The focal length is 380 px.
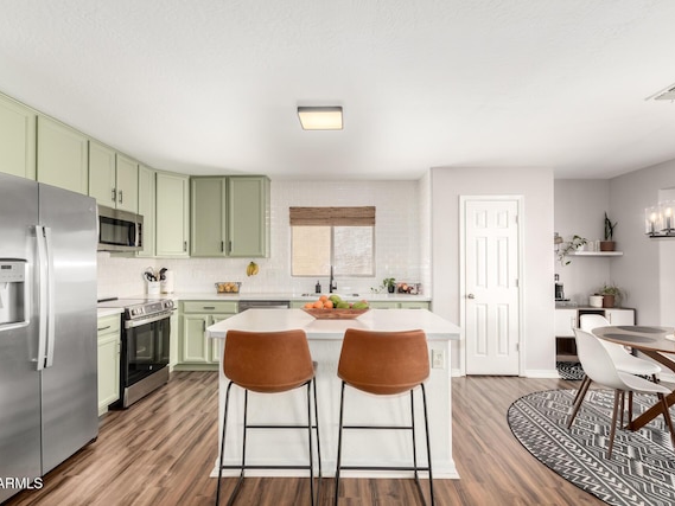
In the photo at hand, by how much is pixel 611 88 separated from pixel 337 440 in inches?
115

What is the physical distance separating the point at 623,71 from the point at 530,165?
2263 mm

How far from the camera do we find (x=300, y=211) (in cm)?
536

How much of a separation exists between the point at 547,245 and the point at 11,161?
205 inches

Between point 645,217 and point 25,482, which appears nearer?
point 25,482

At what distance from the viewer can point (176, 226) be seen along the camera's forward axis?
4863 mm

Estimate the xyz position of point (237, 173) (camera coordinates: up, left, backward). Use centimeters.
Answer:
(105, 131, -495)

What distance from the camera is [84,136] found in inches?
132

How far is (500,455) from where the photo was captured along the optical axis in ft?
8.59

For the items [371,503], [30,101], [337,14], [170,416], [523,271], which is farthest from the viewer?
[523,271]

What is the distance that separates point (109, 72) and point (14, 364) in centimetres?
179

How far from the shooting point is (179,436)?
2.92 meters

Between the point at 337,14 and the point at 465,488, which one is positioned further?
the point at 465,488

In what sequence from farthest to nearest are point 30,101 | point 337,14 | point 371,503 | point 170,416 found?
point 170,416
point 30,101
point 371,503
point 337,14

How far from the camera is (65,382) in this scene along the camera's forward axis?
8.17 feet

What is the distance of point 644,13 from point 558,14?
0.40 meters

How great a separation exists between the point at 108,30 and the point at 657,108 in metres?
3.70

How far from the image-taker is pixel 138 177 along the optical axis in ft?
14.1

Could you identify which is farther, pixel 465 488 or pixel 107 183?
pixel 107 183

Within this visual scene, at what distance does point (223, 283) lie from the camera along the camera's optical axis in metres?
5.22

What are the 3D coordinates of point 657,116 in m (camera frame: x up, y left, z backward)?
(1.09, -2.56, -3.00)

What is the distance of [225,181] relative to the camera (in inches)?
197

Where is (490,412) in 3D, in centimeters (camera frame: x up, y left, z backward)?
(-144, -138, -338)
